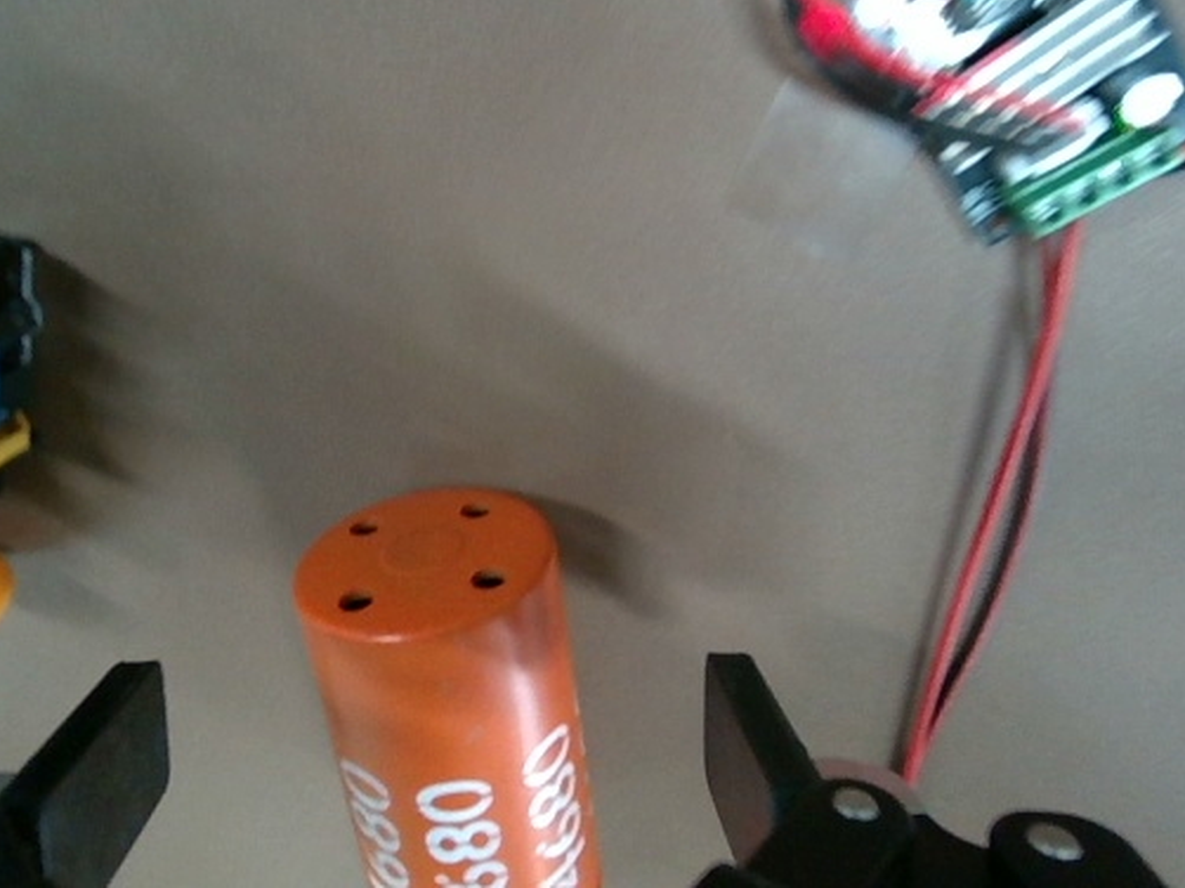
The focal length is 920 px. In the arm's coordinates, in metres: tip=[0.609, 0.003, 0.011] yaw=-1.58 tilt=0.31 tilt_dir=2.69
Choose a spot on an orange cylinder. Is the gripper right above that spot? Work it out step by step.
Orange cylinder: at (444, 688)
Spot straight below the gripper: (441, 677)
Offset right in the picture ≈ 0.005 m
Offset up in the picture ≈ 0.015 m
Picture right, in the arm's axes = (cos(yaw), sin(yaw)) = (cos(-1.58), sin(-1.58)) = (-0.009, -1.000)
Picture up, in the arm's axes = (-sin(yaw), cos(yaw)) = (1.000, -0.009)
Move = offset right × picture right + offset up × picture up = 0.005 × (-0.009, -1.000) + 0.015 × (1.000, -0.009) = (0.015, -0.005) m
Goal = tip + move = (0.609, 0.003) + (0.015, -0.005) = (0.624, -0.002) m
Length of the move = √(0.015² + (-0.005)²) = 0.016 m
Lined up (within 0.02 m)? 0.016 < 0.02, so yes
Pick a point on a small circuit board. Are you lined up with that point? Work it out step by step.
Small circuit board: at (1046, 50)
Spot straight below the gripper: (441, 677)
Offset right in the picture ≈ 0.086 m
Offset up in the picture ≈ 0.108 m
Picture right, in the arm's axes = (cos(yaw), sin(yaw)) = (cos(-1.58), sin(-1.58)) = (-0.009, -1.000)
Picture up, in the arm's axes = (-sin(yaw), cos(yaw)) = (1.000, -0.009)
Move = offset right × picture right + offset up × picture up = 0.086 × (-0.009, -1.000) + 0.108 × (1.000, -0.009) = (0.107, -0.087) m
Goal = tip + move = (0.609, 0.003) + (0.107, -0.087) = (0.716, -0.084) m
Length of the move = √(0.107² + (-0.087)²) = 0.138 m
Lined up (within 0.02 m)? 0.138 ≥ 0.02, so no
